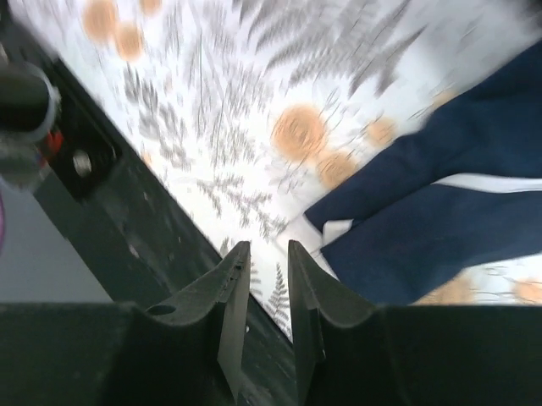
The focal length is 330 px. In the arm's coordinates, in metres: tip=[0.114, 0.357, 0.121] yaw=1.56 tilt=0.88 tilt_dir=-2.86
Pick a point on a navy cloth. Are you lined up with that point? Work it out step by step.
Navy cloth: at (417, 232)
Spot straight below the gripper: (315, 228)
Offset right in the picture: about 0.067 m
Offset up in the picture: about 0.002 m
Picture right, in the arm's axes = (cos(yaw), sin(yaw)) = (cos(1.56), sin(1.56)) = (0.011, 1.000)
Picture up, in the arm's axes = (-sin(yaw), cos(yaw)) = (-1.000, 0.011)
Move = offset right * picture right + offset up * picture up = 0.067 * (0.011, 1.000) + 0.002 * (-1.000, 0.011) = (-0.001, 0.067) m
Target = tip + move = (0.114, 0.357) + (-0.001, 0.067) = (0.113, 0.424) m
Length of the move = sqrt((-0.001)^2 + 0.067^2) = 0.067 m
Lined up (within 0.02 m)? 0.067 >= 0.02, so no
